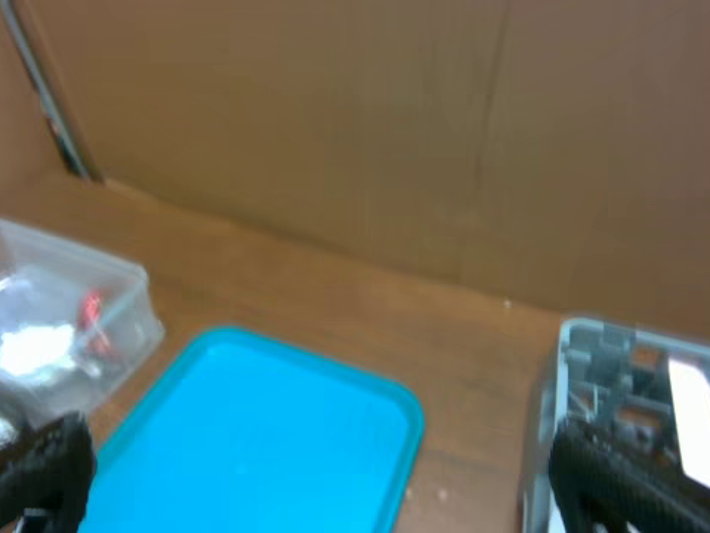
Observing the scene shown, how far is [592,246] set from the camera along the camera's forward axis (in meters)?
0.588

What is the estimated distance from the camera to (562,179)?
0.554m

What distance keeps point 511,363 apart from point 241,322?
0.350 m

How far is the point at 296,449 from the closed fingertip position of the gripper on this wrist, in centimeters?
44.3

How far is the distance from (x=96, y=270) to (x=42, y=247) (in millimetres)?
107

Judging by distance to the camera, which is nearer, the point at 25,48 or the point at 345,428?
the point at 345,428

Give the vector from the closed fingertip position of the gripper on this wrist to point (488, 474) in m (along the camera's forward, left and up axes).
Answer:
(0.393, -0.140, -0.173)

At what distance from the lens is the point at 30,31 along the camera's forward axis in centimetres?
77.8

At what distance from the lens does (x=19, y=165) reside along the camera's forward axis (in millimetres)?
953

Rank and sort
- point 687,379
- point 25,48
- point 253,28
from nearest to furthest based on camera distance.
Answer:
point 687,379
point 253,28
point 25,48

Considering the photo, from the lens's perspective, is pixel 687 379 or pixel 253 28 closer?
pixel 687 379

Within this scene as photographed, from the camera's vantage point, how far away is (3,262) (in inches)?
27.25

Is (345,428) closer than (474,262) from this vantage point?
Yes

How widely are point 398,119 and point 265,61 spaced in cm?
19.1

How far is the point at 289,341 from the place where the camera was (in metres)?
0.623

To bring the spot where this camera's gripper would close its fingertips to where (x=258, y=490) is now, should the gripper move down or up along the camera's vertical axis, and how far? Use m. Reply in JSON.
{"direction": "down", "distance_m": 0.188}

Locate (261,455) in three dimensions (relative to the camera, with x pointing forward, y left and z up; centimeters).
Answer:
(49.8, 9.9, -19.8)

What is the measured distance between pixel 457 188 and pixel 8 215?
83.5cm

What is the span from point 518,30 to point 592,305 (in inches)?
13.93

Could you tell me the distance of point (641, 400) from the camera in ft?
1.635

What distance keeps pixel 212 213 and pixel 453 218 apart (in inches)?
17.12

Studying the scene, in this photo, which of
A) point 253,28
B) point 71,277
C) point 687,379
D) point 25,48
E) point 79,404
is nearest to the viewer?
point 687,379

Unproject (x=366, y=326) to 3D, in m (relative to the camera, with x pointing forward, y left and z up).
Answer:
(0.642, -0.014, -0.079)

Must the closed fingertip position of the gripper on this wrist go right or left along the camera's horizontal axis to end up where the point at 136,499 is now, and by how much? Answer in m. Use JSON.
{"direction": "left", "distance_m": 0.210}

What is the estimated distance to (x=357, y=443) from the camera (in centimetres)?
50.9

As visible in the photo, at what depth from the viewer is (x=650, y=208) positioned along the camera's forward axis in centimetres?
53.5

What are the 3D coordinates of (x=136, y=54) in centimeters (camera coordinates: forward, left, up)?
(69.4, 32.8, 32.0)
